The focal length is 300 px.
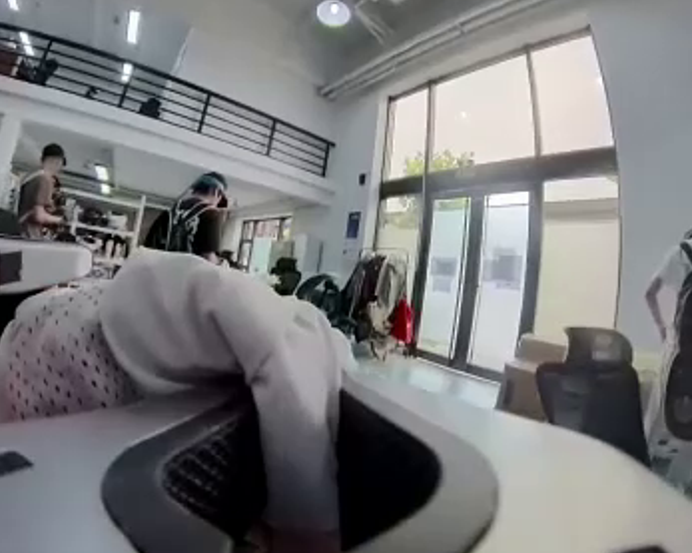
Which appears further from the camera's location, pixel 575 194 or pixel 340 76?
pixel 340 76

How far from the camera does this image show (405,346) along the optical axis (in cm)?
448.6

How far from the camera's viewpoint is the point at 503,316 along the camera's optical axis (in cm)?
359.4

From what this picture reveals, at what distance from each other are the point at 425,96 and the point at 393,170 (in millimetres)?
1378

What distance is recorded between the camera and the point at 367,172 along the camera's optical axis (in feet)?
16.401

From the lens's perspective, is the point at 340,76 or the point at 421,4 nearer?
the point at 421,4

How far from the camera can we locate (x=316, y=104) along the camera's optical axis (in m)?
5.467

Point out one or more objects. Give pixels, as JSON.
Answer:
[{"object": "clothing", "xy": [206, 342]}]

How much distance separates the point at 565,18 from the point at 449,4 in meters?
1.819

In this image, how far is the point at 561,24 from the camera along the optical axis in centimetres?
262.9

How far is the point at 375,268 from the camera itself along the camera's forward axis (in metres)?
4.430

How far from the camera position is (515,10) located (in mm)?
2761

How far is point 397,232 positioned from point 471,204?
1.280 m

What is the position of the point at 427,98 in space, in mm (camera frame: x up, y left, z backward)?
(2884, -1417, -4391)

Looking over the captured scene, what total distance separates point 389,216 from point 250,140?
2784 millimetres

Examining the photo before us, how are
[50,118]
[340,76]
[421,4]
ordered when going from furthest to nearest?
[340,76] > [421,4] > [50,118]

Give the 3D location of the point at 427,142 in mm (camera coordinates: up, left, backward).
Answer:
(2068, -1327, -4391)

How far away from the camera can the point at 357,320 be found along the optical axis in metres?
4.675
